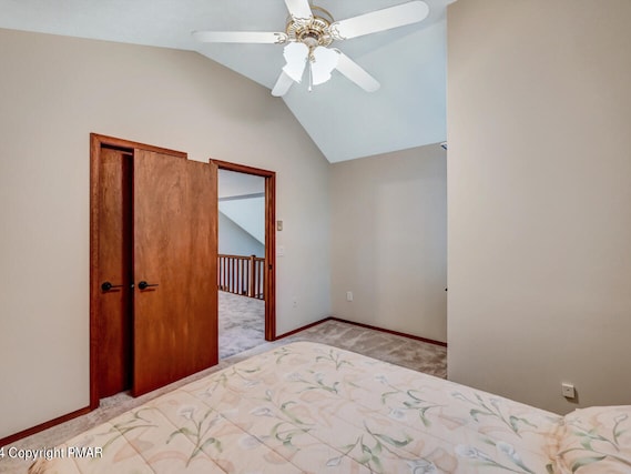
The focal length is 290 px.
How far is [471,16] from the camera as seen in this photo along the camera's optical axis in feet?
6.50

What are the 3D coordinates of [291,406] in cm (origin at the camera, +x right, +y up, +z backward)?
(-10, -67, -114)

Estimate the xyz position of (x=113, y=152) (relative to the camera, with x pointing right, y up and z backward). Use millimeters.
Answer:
(-1585, 662, -2272)

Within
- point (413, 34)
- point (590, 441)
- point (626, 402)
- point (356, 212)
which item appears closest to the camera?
point (590, 441)

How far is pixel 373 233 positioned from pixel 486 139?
2101mm

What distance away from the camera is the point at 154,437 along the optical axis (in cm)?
96

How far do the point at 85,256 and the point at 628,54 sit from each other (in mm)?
3542

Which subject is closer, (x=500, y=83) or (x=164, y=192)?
(x=500, y=83)

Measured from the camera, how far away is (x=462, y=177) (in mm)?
2021

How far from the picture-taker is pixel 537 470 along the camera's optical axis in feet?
2.63

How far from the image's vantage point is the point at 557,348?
1.72 m

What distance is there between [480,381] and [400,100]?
2643mm

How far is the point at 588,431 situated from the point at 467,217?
1.36 meters

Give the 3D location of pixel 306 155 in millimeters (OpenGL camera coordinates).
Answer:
(-118, 1099, -3896)

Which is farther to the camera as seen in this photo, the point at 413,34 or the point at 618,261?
the point at 413,34

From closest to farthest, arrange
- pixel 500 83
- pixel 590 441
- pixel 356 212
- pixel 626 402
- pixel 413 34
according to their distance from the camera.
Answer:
pixel 590 441
pixel 626 402
pixel 500 83
pixel 413 34
pixel 356 212

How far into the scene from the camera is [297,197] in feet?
12.4

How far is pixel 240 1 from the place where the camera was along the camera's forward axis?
193 cm

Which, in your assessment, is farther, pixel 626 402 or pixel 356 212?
pixel 356 212

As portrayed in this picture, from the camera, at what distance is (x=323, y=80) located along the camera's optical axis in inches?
72.6

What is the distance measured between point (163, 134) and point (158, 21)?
0.80 meters

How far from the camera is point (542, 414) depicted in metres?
1.06

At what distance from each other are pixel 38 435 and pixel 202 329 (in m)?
1.18
